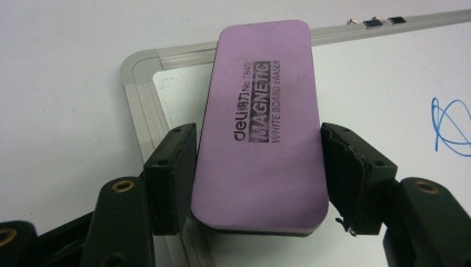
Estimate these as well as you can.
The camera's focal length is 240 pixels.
(1) To grab the purple magnetic eraser from the side while staying clear of the scribble, approach from its right or left side, camera's view?
Solution: left
(2) Is the strip of image to the left of the scribble wider than the strip to its right?
Solution: yes
(3) Suppose scene points in front of the lens get negative z values. Which object's z is the maximum of the two, the scribble or the purple magnetic eraser?
Solution: the purple magnetic eraser
